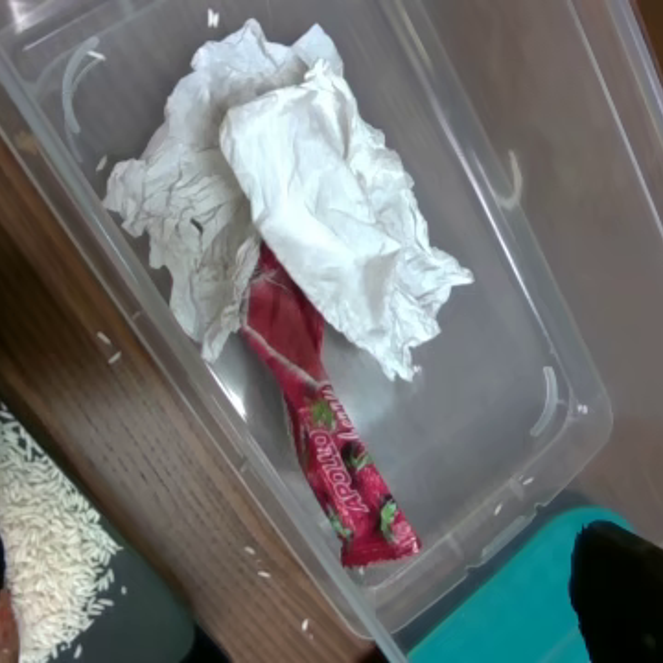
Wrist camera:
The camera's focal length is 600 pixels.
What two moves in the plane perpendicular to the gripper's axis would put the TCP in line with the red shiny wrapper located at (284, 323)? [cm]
left: 0.3 / down: 3.1
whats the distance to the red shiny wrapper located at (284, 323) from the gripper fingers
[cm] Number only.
15.3
